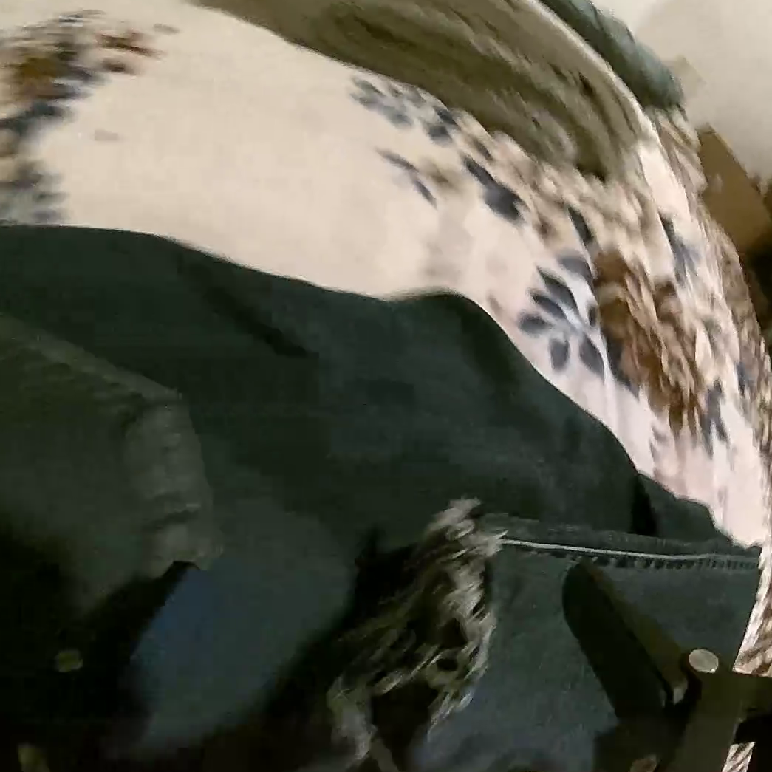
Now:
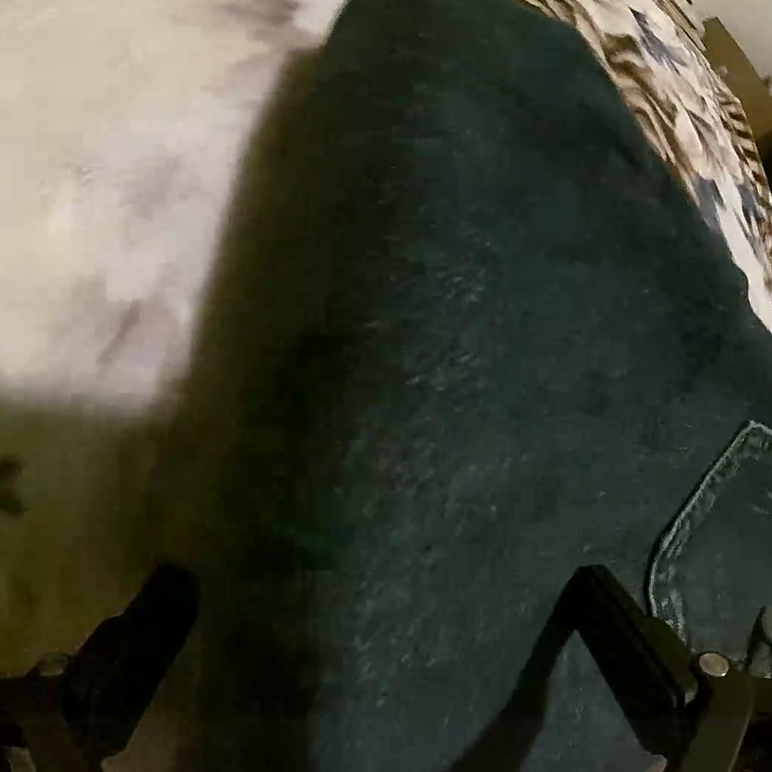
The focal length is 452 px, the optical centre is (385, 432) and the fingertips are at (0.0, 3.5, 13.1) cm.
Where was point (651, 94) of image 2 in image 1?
[682, 334]
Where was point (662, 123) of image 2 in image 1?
[687, 358]
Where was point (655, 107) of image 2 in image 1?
[684, 345]
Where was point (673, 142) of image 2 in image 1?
[694, 370]
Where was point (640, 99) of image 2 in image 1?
[675, 347]
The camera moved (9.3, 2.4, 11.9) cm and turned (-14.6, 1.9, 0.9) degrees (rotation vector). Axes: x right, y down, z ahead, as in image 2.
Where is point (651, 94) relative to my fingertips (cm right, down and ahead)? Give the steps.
Same point in image 1: (682, 334)
Lens distortion: too large to triangulate
Depth ≈ 16.4 cm
Right of the camera ≈ 14.7 cm
Down from the camera ≈ -18.7 cm
From the fingertips = (right, down, depth) − fingertips = (14.7, -18.7, 16.4) − (0.0, 3.5, 13.1) = (14.7, -22.2, 3.3) cm
Would closing now pinch that exact spot? no
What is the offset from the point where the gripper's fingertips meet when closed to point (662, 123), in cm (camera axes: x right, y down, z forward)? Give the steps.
Same point in image 1: (687, 358)
Lens distortion: too large to triangulate
Depth ≈ 16.5 cm
Right of the camera ≈ 14.8 cm
Down from the camera ≈ -16.5 cm
From the fingertips = (right, down, depth) − fingertips = (14.8, -16.5, 16.5) − (0.0, 3.5, 13.1) = (14.8, -20.0, 3.4) cm
Would closing now pinch that exact spot? no
